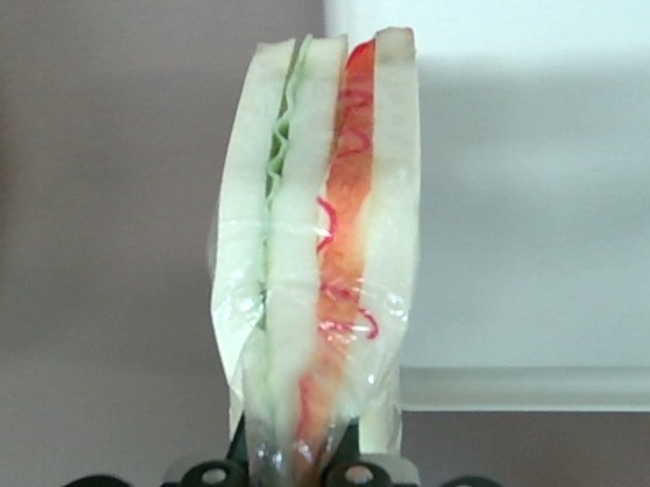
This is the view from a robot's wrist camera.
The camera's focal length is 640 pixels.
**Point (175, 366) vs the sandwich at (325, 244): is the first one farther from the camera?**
yep

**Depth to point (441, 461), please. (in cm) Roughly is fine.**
approximately 35 centimeters

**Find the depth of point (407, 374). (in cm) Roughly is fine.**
approximately 33 centimeters

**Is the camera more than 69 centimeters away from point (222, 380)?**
nope

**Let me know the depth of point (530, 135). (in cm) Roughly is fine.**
approximately 27 centimeters

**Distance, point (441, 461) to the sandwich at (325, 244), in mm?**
approximately 248 millimeters

